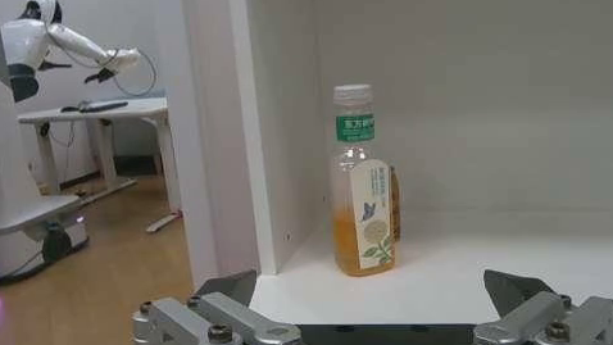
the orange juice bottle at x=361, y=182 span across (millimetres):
63
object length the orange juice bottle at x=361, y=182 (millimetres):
203
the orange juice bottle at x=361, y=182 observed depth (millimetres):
525
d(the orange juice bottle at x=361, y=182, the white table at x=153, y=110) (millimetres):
2805
